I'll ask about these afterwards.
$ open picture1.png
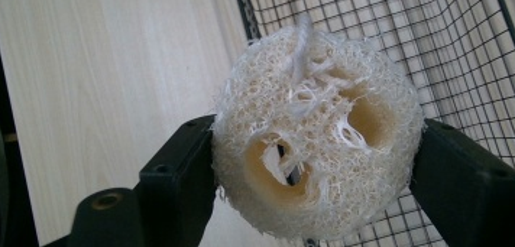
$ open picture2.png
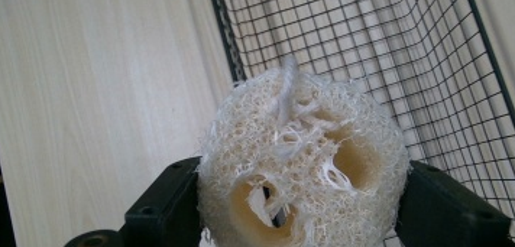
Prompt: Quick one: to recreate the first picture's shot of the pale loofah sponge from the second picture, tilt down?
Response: yes

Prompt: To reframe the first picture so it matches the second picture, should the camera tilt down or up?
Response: up

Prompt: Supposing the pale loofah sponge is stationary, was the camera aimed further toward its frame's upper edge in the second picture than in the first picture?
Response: yes

